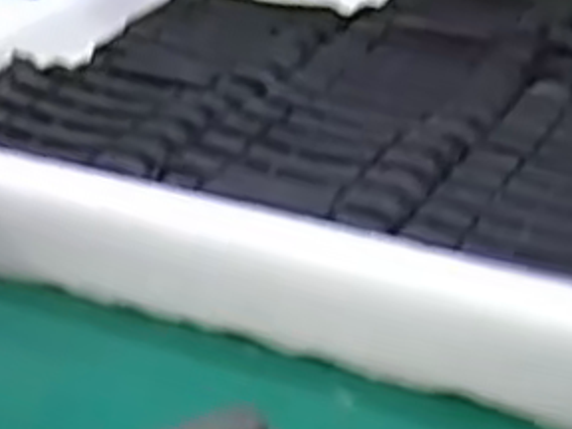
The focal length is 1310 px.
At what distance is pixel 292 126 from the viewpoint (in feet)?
2.225

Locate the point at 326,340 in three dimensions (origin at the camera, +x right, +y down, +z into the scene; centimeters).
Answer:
(1.8, 5.7, 58.3)

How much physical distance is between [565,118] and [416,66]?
0.333 feet

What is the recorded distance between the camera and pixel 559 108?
690 millimetres

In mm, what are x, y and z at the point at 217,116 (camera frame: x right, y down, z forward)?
(-36, -51, 687)

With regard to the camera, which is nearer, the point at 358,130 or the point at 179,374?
the point at 179,374

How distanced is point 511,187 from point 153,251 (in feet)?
0.559

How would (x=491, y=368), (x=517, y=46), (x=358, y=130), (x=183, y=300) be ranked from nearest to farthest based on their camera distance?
(x=491, y=368), (x=183, y=300), (x=358, y=130), (x=517, y=46)

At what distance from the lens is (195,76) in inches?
28.75

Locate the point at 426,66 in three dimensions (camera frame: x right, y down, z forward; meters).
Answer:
(0.080, -0.084, 0.747)

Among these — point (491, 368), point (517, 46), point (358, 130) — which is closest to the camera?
point (491, 368)

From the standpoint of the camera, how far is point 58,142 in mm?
662

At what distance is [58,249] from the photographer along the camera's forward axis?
2.013 ft

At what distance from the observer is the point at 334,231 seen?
0.585 metres

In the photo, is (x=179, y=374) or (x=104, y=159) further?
(x=104, y=159)

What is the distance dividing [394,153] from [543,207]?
0.084 meters

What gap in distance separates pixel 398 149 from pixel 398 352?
121 mm

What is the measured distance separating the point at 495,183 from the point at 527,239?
0.176 feet

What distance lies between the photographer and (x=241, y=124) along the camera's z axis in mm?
677

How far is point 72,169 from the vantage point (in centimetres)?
61.3

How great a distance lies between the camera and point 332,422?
53.0 centimetres

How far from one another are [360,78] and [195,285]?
188mm

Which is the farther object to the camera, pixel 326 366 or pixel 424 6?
pixel 424 6
